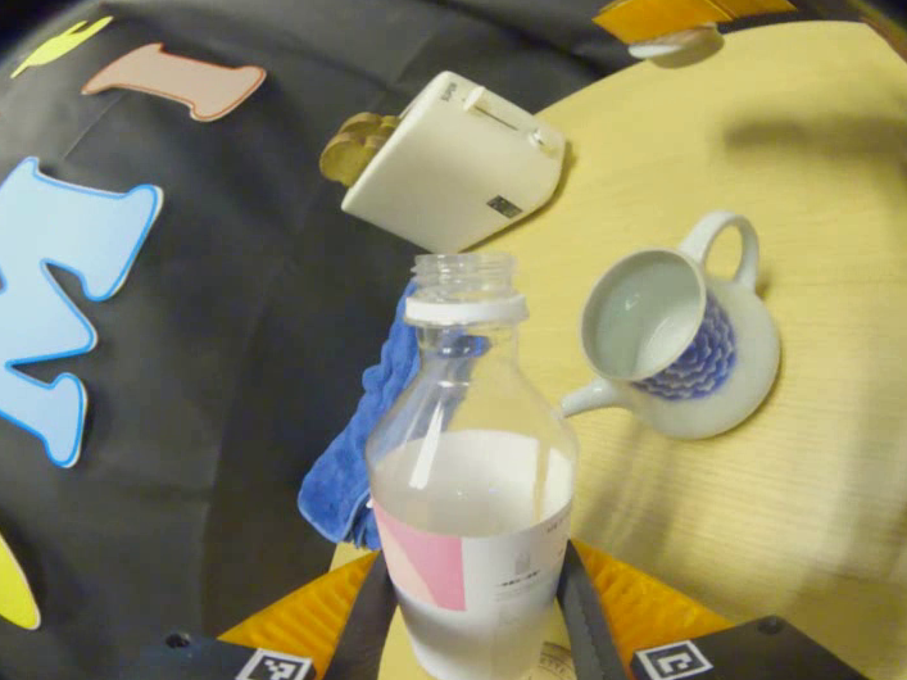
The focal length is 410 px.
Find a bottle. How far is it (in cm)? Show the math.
Position in the image: (471, 443)
Opposite edges: (368, 470), (574, 470)
Apparent span = 574 - 368 = 206 px
True span ~ 5.2 cm
Distance from the camera = focal length * true span / apparent span = 410 * 5.2 / 206 = 10.3 cm
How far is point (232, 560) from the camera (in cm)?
40.1
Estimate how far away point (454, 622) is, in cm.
10.4
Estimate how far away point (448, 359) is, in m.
0.097
